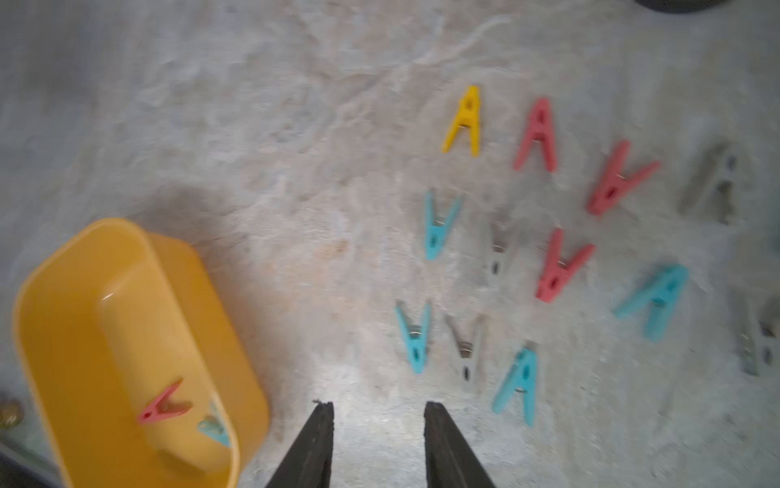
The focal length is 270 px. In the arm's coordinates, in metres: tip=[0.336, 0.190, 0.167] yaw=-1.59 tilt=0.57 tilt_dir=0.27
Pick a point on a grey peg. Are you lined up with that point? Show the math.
Grey peg: at (467, 349)
Spot straight below the gripper: (409, 333)
Error right in the image ~ 0.050 m
Error up in the image ~ -0.011 m
Image right, in the arm's axes = (cos(yaw), sin(yaw)) = (cos(-1.59), sin(-1.59)) = (-0.019, -1.000)
Image up, in the arm's axes = (-sin(yaw), cos(yaw)) = (1.000, -0.019)
Move = error right * image right + error up * image up = 0.050 * (-0.019, -1.000) + (-0.011) * (1.000, -0.019) = (-0.012, -0.050) m
New position = tip + move = (0.336, 0.190) + (-0.012, -0.050) = (0.324, 0.140) m
Length of the move = sqrt((-0.012)**2 + (-0.050)**2) = 0.051 m
Lined up (within 0.02 m)? 0.051 >= 0.02, so no
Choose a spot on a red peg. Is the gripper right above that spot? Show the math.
Red peg: at (540, 133)
Spot straight below the gripper: (409, 333)
Error right in the image ~ 0.108 m
Error up in the image ~ 0.157 m
Image right, in the arm's axes = (cos(yaw), sin(yaw)) = (cos(-1.59), sin(-1.59)) = (-0.019, -1.000)
Image up, in the arm's axes = (-sin(yaw), cos(yaw)) = (1.000, -0.019)
Move = error right * image right + error up * image up = 0.108 * (-0.019, -1.000) + 0.157 * (1.000, -0.019) = (0.155, -0.111) m
New position = tip + move = (0.336, 0.190) + (0.155, -0.111) = (0.491, 0.079) m
Length of the move = sqrt(0.155**2 + (-0.111)**2) = 0.191 m
Lined up (within 0.02 m)? 0.191 >= 0.02, so no
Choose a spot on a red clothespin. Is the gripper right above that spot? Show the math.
Red clothespin: at (613, 187)
Spot straight below the gripper: (409, 333)
Error right in the image ~ 0.160 m
Error up in the image ~ 0.113 m
Image right, in the arm's axes = (cos(yaw), sin(yaw)) = (cos(-1.59), sin(-1.59)) = (-0.019, -1.000)
Image up, in the arm's axes = (-sin(yaw), cos(yaw)) = (1.000, -0.019)
Move = error right * image right + error up * image up = 0.160 * (-0.019, -1.000) + 0.113 * (1.000, -0.019) = (0.110, -0.162) m
New position = tip + move = (0.336, 0.190) + (0.110, -0.162) = (0.446, 0.028) m
Length of the move = sqrt(0.110**2 + (-0.162)**2) = 0.196 m
Lined up (within 0.02 m)? 0.196 >= 0.02, so no
